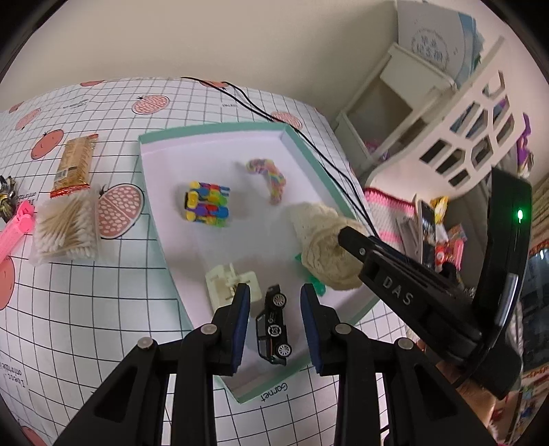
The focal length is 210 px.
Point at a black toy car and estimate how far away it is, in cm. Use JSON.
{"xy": [273, 324], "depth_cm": 16.3}
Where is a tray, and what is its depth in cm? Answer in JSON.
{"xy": [302, 153], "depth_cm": 30.4}
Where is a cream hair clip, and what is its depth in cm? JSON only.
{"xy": [228, 283], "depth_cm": 15.7}
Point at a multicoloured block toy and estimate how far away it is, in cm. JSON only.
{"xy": [206, 204], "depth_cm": 18.4}
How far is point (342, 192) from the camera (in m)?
0.331
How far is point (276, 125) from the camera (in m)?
0.300
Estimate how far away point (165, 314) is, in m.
0.159
